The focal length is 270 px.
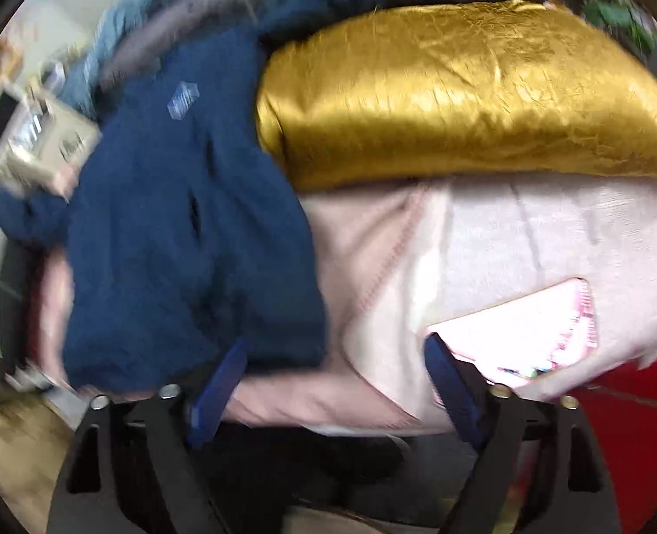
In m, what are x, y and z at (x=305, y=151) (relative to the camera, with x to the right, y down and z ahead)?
(-0.019, -0.094, 0.205)

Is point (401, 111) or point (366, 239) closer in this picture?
point (401, 111)

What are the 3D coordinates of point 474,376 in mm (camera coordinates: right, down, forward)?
(49, 37, 77)

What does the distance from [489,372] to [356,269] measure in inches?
5.64

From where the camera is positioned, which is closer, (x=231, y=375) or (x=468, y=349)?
(x=231, y=375)

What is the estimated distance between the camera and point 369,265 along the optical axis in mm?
235

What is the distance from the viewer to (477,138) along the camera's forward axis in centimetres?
15.6

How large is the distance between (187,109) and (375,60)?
0.17m

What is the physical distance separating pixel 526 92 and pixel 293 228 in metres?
0.20

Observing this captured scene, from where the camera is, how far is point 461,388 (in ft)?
0.24

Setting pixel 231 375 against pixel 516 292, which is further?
pixel 516 292

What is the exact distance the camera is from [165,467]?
0.04 meters

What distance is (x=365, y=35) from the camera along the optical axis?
0.17 m

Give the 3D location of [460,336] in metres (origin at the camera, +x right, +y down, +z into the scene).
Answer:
(0.100, 0.053, 0.183)

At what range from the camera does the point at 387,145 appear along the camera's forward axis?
186mm

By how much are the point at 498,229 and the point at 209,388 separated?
23.2 cm

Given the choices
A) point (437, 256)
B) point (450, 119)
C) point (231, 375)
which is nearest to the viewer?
point (231, 375)

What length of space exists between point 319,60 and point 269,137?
88 mm

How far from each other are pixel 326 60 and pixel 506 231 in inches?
8.46

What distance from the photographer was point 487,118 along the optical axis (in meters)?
0.14

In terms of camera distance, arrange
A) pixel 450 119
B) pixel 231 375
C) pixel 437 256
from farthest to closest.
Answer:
1. pixel 437 256
2. pixel 450 119
3. pixel 231 375

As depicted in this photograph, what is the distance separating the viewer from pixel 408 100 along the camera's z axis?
0.521 ft

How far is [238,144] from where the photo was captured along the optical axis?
18.7cm
